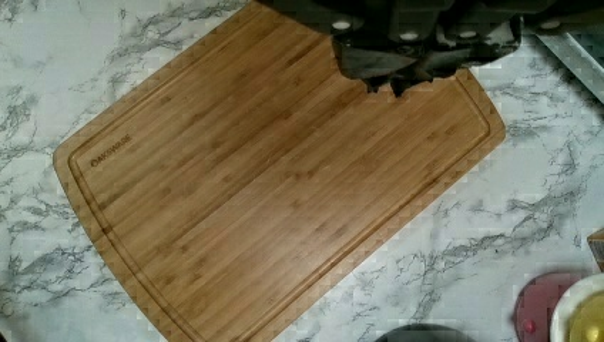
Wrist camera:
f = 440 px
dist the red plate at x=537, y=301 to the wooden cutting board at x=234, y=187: 0.31m
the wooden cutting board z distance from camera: 0.46m
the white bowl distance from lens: 0.37m
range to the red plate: 0.42m
